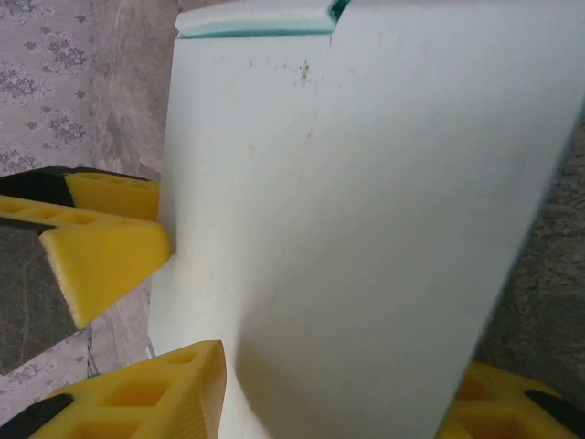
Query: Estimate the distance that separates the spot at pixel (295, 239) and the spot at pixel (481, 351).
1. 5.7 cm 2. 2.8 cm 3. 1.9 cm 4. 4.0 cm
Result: 1.
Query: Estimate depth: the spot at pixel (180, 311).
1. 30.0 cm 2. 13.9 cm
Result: 2.
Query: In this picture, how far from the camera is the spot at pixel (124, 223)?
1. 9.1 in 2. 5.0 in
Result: 2.
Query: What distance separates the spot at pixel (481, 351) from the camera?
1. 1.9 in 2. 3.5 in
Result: 2.
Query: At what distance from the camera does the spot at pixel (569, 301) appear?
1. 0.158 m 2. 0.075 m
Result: 2.
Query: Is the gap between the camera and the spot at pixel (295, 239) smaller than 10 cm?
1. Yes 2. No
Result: 1.
